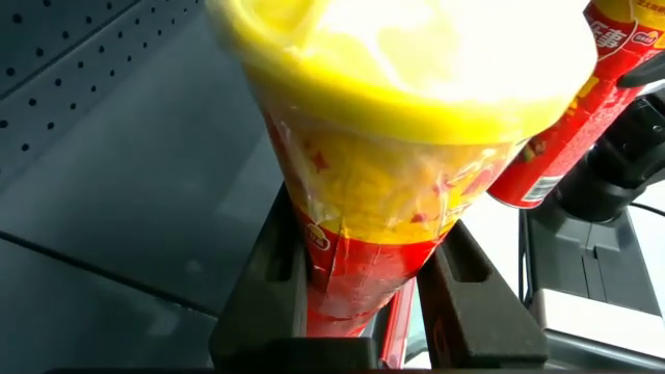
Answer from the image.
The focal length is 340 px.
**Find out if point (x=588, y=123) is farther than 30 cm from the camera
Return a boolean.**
False

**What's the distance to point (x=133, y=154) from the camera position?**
28.4 cm.

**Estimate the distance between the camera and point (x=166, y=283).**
23.1 cm.

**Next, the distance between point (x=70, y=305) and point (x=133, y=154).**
12.4 cm.

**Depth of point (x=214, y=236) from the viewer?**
25.2 cm.

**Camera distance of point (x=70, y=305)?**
21.7 cm.

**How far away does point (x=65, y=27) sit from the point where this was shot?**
27.3 cm.

